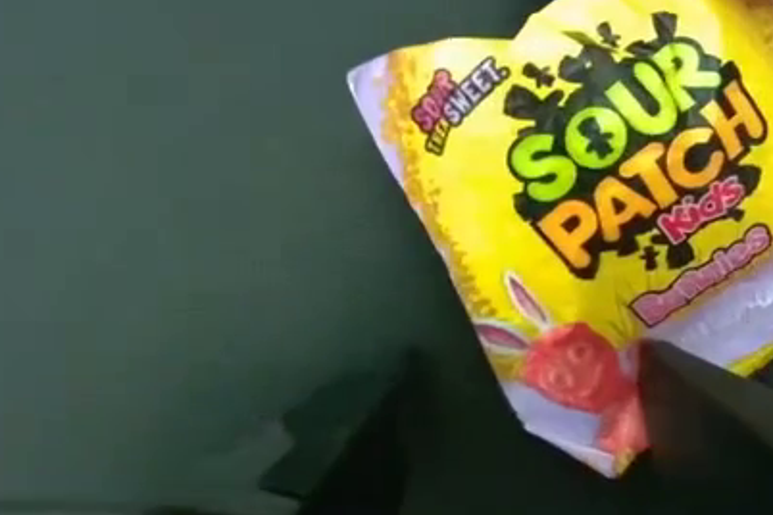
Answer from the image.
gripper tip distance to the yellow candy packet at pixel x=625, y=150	4.6 cm
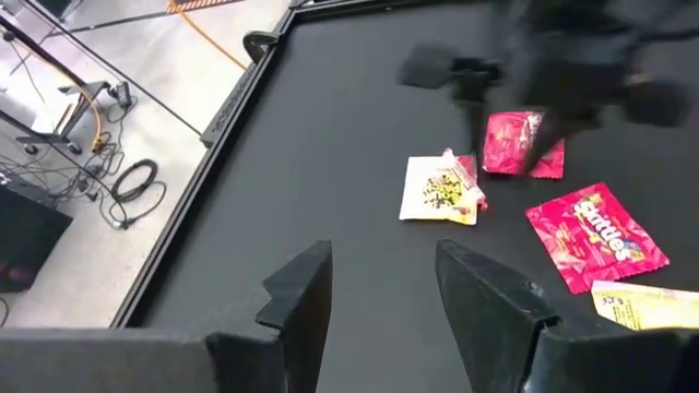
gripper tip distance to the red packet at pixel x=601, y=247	26.9 cm
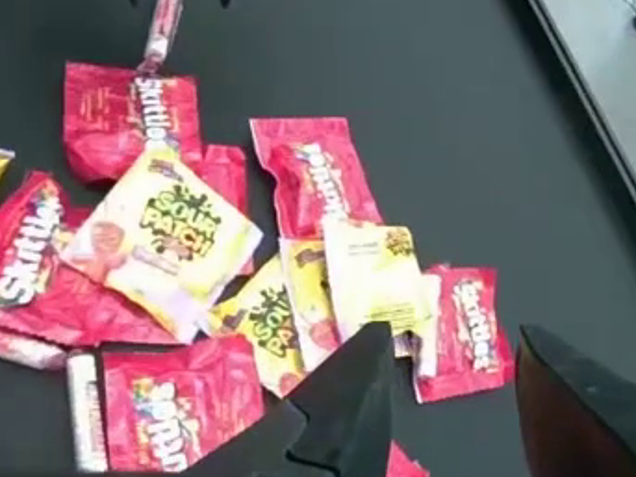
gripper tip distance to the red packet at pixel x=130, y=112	30.7 cm
